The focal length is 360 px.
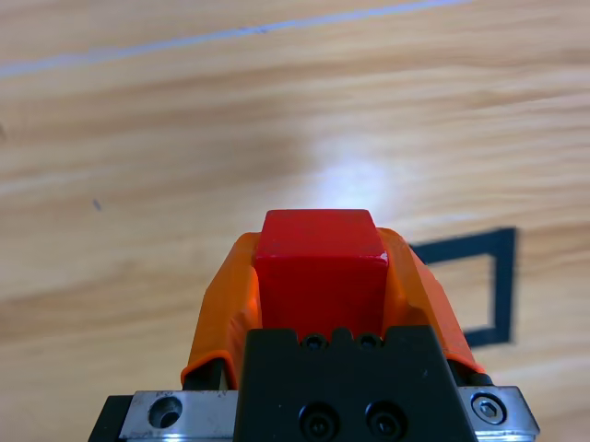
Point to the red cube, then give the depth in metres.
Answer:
[320,266], 0.109 metres

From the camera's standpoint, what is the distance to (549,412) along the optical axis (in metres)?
0.32

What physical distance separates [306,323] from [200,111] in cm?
16.2

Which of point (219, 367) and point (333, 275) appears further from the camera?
point (333, 275)

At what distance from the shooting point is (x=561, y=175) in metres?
0.25

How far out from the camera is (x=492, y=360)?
298 mm

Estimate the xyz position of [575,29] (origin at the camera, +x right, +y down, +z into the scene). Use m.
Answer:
(0.177, -0.122, 0.226)

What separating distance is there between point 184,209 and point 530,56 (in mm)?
245

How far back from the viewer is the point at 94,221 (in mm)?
243

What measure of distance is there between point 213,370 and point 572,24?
0.29 m

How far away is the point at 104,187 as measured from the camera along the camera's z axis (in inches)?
9.32

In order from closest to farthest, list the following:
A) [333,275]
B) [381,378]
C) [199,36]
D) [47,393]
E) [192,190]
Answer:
[381,378] < [333,275] < [199,36] < [192,190] < [47,393]

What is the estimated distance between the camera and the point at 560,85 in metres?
0.23

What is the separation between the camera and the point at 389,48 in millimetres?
223

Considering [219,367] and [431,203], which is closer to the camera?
[219,367]

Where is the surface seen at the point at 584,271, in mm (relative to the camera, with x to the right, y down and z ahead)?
(226, 37, 278)

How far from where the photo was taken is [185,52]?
216 mm

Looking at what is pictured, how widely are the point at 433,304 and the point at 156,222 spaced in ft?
0.66
